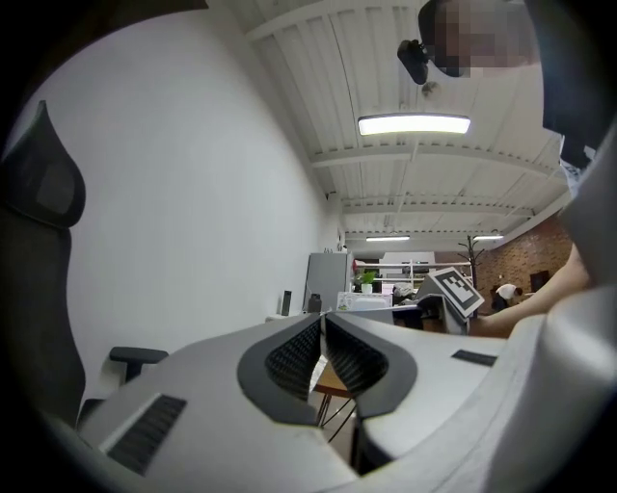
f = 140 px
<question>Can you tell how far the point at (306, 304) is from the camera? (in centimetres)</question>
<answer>166.1</answer>
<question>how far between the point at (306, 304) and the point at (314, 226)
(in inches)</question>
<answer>42.2</answer>
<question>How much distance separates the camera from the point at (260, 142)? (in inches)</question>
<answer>38.2</answer>
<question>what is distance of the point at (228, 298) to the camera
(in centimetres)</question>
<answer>74.9</answer>
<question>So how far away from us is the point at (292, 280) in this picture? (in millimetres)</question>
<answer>1471</answer>
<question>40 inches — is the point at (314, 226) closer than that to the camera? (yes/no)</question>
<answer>No</answer>
